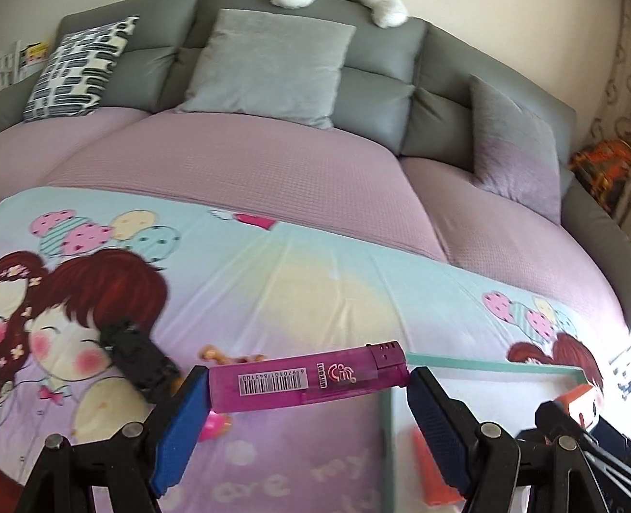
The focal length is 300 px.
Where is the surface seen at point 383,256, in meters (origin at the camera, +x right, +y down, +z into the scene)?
(0.083, -0.001, 0.355)

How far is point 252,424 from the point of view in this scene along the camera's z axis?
17.5 cm

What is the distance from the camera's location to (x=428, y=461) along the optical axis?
0.16 meters

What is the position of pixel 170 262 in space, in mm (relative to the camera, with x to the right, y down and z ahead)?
(-140, 2, 263)

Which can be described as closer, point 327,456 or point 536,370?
point 327,456

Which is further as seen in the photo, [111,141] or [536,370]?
[111,141]

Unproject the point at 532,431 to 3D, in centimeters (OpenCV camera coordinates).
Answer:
(18.7, 13.9, 16.7)

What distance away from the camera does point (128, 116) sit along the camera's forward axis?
704 millimetres

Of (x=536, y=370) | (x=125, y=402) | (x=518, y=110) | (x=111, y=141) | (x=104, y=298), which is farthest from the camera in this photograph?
(x=518, y=110)

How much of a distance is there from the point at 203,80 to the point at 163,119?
0.495ft

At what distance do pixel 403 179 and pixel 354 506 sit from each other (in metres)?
0.61

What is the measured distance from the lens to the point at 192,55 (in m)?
0.74

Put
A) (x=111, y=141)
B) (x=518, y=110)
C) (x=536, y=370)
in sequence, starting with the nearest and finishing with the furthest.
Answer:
(x=536, y=370), (x=111, y=141), (x=518, y=110)

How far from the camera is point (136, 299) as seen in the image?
221 millimetres

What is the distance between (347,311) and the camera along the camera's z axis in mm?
270

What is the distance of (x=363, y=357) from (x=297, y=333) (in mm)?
135

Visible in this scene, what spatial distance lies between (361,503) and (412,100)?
1.01 meters

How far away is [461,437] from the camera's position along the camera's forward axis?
0.200 ft

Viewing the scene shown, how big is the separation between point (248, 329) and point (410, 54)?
1026 millimetres

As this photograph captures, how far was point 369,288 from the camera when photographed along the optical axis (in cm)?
30.0

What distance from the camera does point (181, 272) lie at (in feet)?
0.84

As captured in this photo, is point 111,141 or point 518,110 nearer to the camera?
point 111,141

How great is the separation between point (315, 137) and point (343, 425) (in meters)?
0.60
